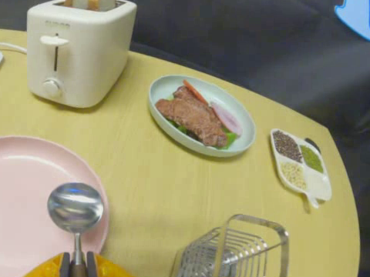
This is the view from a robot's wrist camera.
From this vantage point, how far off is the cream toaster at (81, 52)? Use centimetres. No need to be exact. 29
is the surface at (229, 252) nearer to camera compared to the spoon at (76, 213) no
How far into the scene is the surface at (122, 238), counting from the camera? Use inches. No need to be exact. 10
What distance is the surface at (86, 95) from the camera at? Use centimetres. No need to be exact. 34
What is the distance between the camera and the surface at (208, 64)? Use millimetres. 694
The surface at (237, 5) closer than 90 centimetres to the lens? yes
